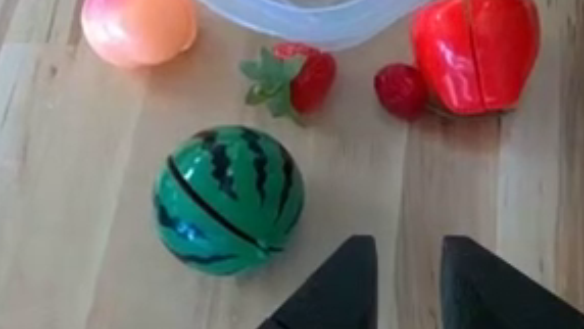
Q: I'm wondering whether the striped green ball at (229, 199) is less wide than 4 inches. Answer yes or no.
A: Yes
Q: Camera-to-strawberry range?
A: 12.0 inches
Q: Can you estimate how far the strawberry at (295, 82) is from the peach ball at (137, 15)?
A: 3.2 inches
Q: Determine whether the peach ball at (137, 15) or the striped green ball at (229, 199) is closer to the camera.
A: The striped green ball
